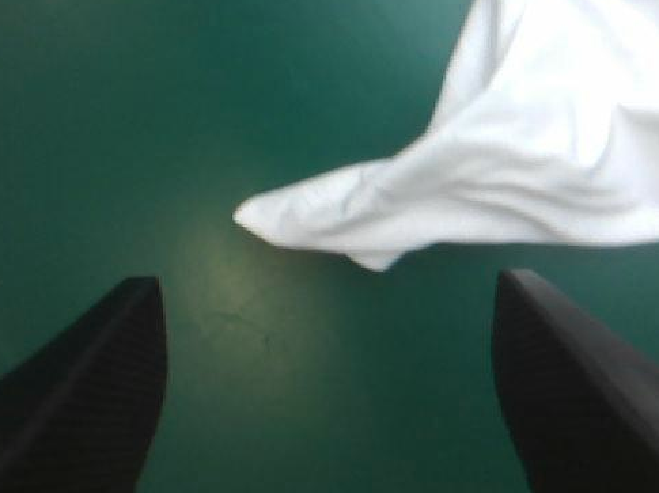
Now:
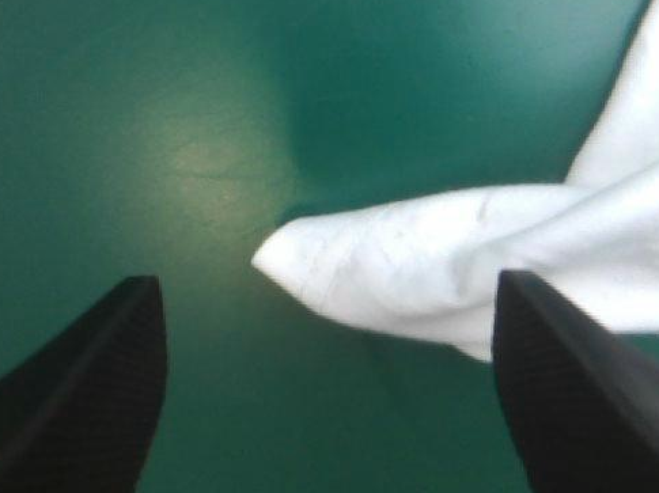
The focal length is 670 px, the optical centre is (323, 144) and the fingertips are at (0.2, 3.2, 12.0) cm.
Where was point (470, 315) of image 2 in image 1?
[353, 230]
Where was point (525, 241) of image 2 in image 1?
[373, 179]
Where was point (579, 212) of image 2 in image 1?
[399, 159]
